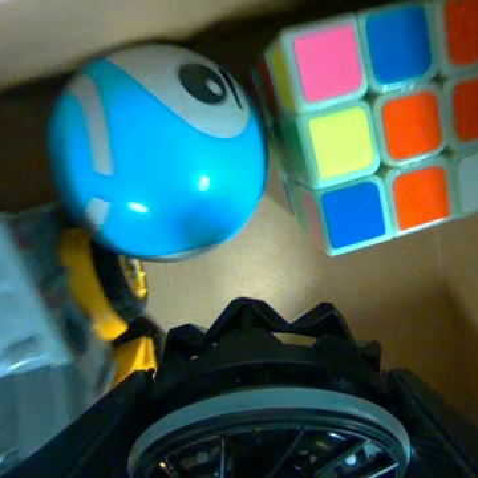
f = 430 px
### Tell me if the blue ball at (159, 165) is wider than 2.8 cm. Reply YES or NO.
YES

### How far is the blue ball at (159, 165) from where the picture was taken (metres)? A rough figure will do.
0.10 m

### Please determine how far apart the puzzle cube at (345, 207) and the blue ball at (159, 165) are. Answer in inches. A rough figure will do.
2 in

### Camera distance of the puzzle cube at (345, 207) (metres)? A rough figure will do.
0.11 m

